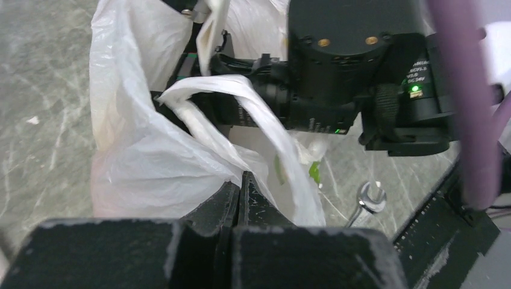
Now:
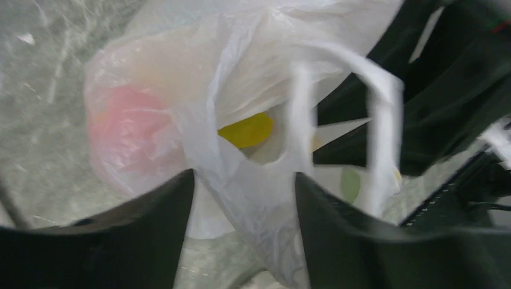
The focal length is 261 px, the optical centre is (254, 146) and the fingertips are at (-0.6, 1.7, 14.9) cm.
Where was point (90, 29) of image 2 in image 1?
[83, 105]
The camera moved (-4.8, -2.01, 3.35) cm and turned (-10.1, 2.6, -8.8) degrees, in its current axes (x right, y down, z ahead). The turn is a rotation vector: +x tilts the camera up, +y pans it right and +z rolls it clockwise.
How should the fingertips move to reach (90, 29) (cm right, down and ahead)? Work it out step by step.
Match in image 1: (83, 105)
Lens distortion: small
Corrected for the turn = (83, 105) rotated by (10.1, -2.6, 8.8) degrees = (68, 24)
Disparity in x = 68 - 90 = -22 px
Pixels from centre = 68 - 254 = -186 px
Depth = (focal length * move right - pixels from centre * move ahead) / disparity = (261 * (-4.8) - (-186) * 3.35) / (-22) = (-1252.8 - (-623.1)) / (-22) = -629.7 / (-22) = 28.6 cm
Right of the camera ≈ -18.3 cm
Down from the camera ≈ -13.0 cm
From the fingertips = (right, down, depth) - fingertips = (-18.3, -13.0, 28.6) - (-0.6, 1.7, 14.9) = (-17.7, -14.7, 13.7) cm
Is that point where the fingertips would close? no
